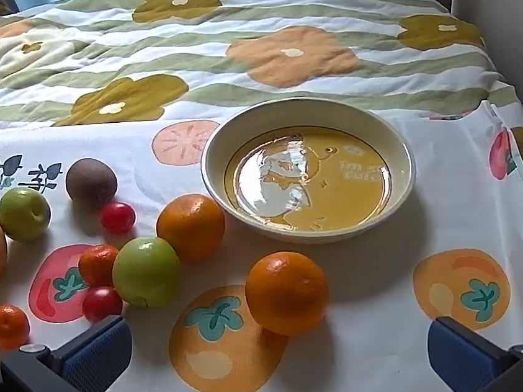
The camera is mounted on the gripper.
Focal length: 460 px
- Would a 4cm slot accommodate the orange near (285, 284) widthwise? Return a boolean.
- false
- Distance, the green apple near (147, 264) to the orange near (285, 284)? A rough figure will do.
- Straight line: 10cm.
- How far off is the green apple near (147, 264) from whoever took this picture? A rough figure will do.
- It's about 33cm away.
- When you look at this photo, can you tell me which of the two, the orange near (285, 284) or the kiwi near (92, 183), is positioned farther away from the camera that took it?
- Looks like the kiwi.
